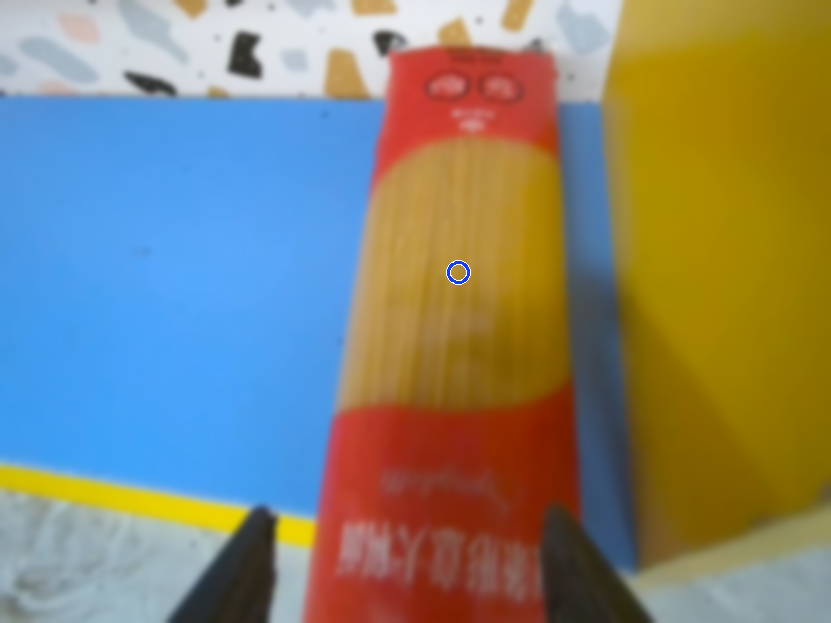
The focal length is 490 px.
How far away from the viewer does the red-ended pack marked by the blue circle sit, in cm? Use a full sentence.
From the lens, the red-ended pack marked by the blue circle is about 18.0 cm away.
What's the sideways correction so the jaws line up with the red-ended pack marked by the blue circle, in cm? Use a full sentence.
Taken left-right from the claw, the red-ended pack marked by the blue circle is located 2.0 cm right.
